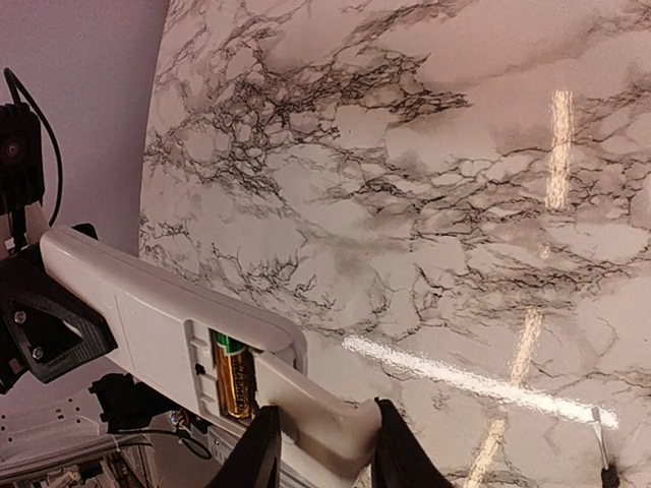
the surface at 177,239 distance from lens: 19.6 in
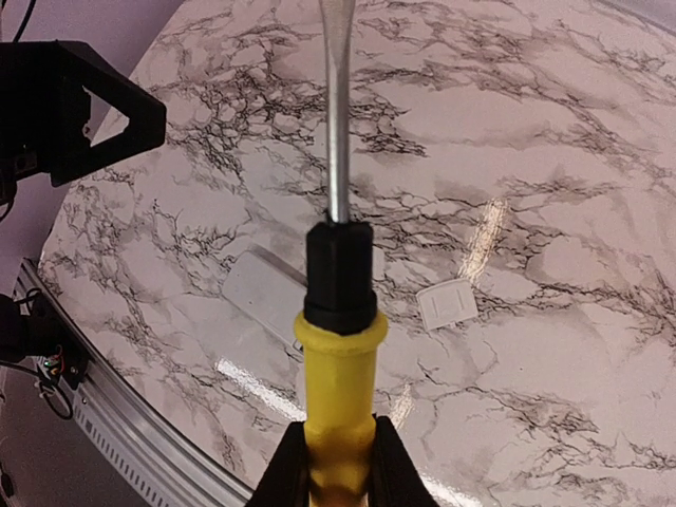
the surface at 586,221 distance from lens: 10.9 in
